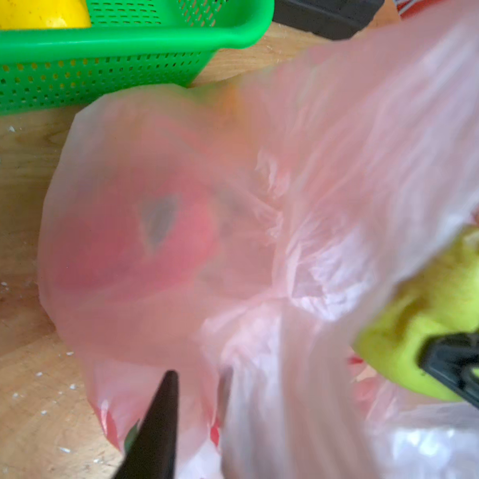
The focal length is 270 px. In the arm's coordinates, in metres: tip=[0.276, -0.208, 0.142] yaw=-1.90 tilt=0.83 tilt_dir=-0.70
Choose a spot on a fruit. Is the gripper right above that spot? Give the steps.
Fruit: at (445, 301)
Where the gripper would land: (137, 349)
Gap right in the picture ≈ 0.095 m
Gap up in the picture ≈ 0.026 m
Picture right, in the arm's axes = (cos(yaw), sin(yaw)) = (cos(-1.90), sin(-1.90)) = (-0.323, -0.946)
Picture up, in the arm's axes = (-sin(yaw), cos(yaw)) = (0.946, -0.323)
Move = gap right × picture right + gap up × picture up = 0.095 × (-0.323, -0.946) + 0.026 × (0.946, -0.323) = (-0.006, -0.098) m
New position = tip + move = (0.276, -0.208) + (-0.006, -0.098) = (0.270, -0.306) m
Length of the move = √((-0.006)² + (-0.098)²) = 0.098 m
Lined up (within 0.02 m)? 0.098 ≥ 0.02, so no
